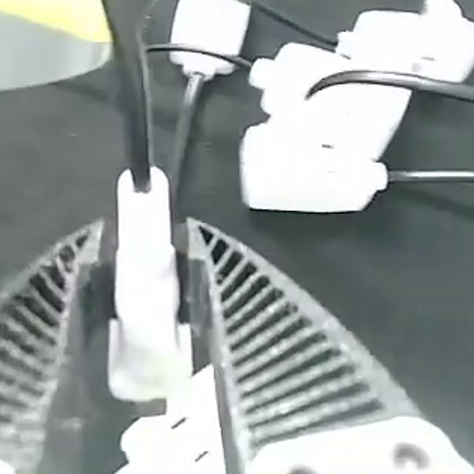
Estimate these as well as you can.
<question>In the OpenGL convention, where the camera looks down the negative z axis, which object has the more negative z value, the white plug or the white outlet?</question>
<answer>the white outlet</answer>
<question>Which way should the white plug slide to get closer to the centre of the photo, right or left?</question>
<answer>right</answer>
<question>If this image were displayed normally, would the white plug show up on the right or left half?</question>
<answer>left</answer>
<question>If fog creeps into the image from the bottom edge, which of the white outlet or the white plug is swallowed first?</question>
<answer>the white outlet</answer>
